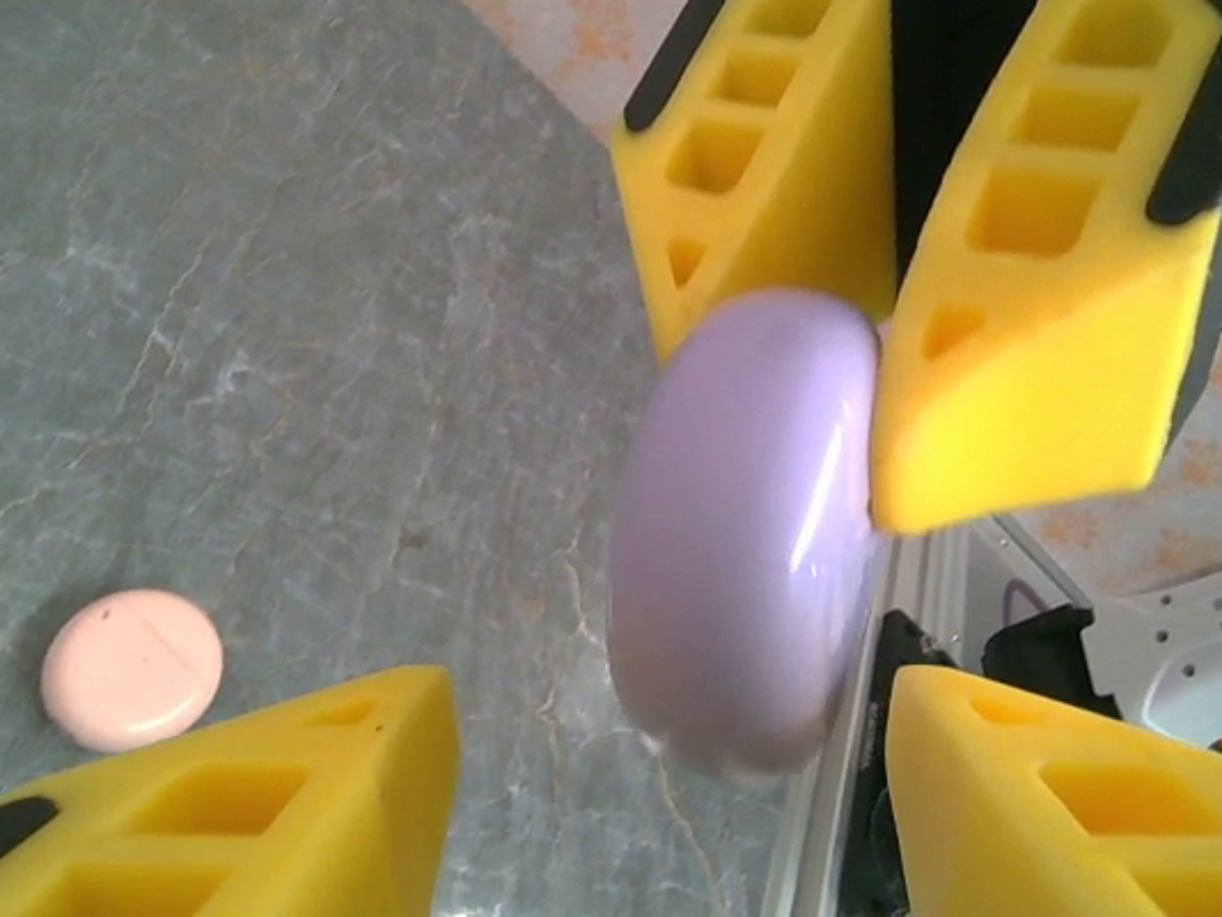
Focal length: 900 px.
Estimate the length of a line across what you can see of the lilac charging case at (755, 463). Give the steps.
True span ≈ 4.7 cm
Opposite edges: (712, 770), (781, 289)
Apparent span = √((781 − 712)² + (770 − 289)²) = 486 px
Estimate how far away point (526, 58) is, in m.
0.695
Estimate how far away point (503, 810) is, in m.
0.352
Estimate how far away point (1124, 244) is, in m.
0.081
